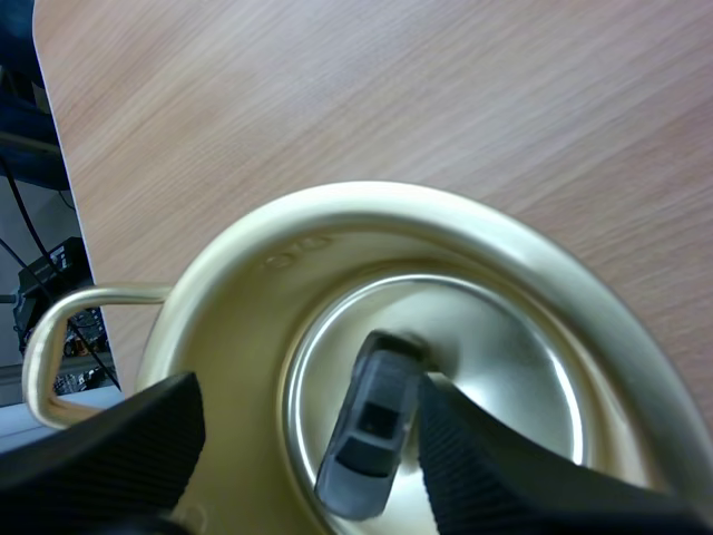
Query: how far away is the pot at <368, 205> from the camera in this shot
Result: 10.9cm
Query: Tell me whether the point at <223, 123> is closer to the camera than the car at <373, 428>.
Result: no
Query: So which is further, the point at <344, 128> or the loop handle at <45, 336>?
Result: the point at <344, 128>
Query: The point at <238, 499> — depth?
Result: 16.7cm
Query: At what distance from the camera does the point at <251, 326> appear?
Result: 16.3cm
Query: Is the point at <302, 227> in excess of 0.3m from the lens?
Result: no
